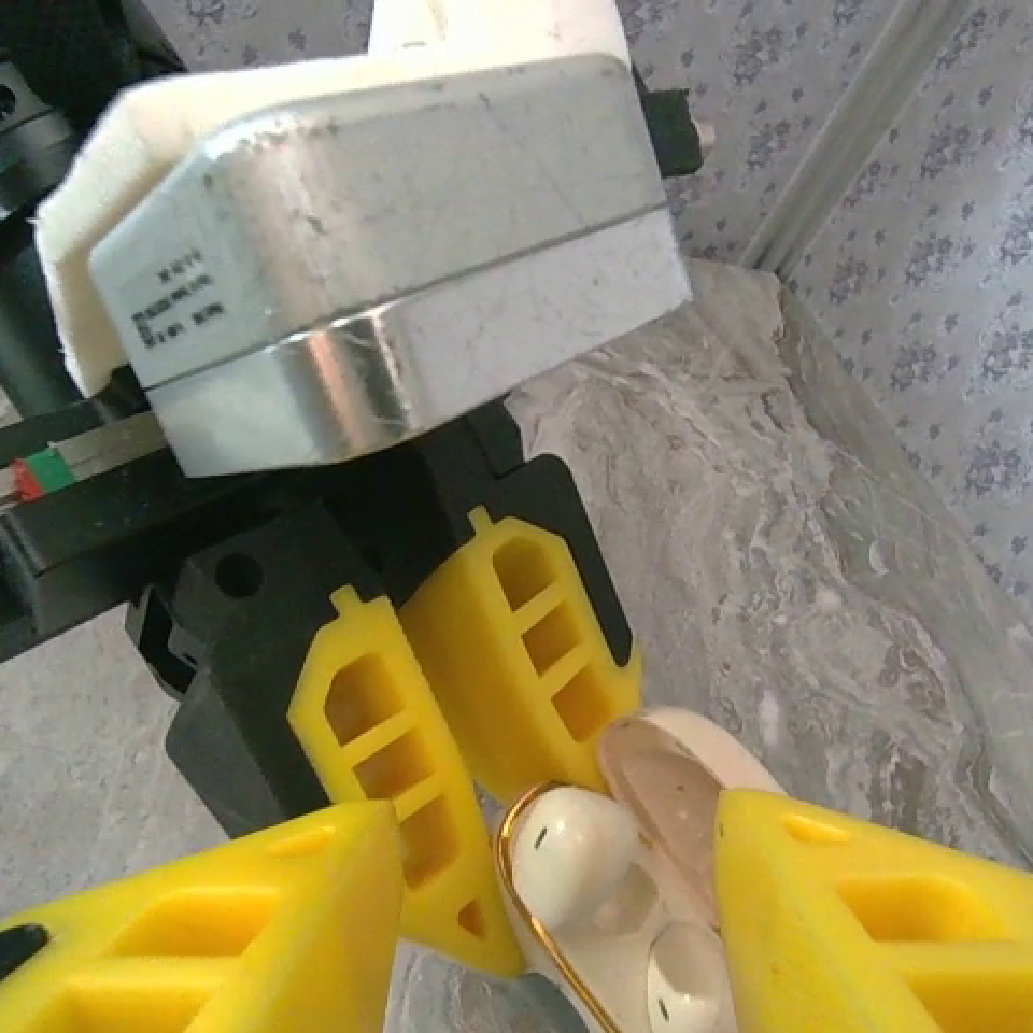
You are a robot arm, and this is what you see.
depth of the earbud at (577, 838)
I need it in centimeters. Answer in JSON. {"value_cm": 11.2}
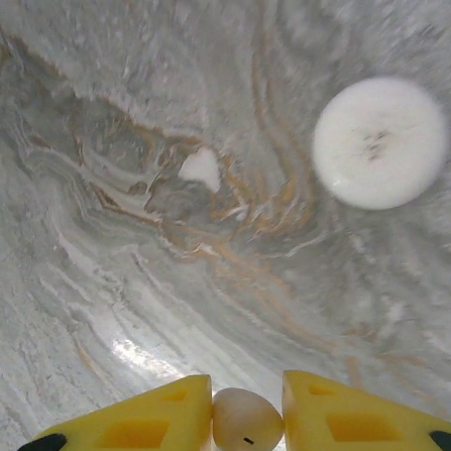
depth of the small white round disc at (379, 146)
I need it in centimeters. Answer in JSON. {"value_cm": 14.2}
